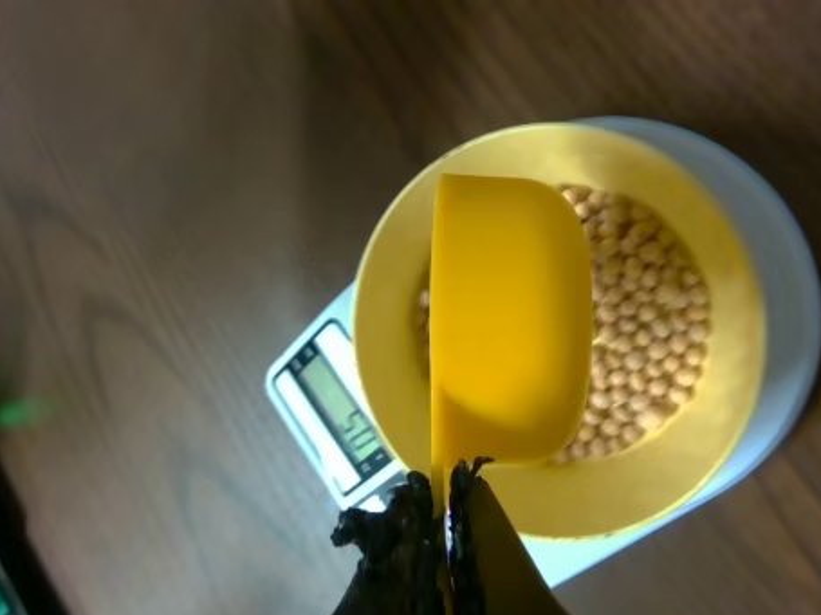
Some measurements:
The real-world length of the bright yellow scoop comes to approximately 56 mm.
In reality, the bright yellow scoop is 32 mm wide.
Of the two, the pale-yellow bowl and the white scale, the farther is the white scale.
The camera is separated from the bright yellow scoop by 112 mm.
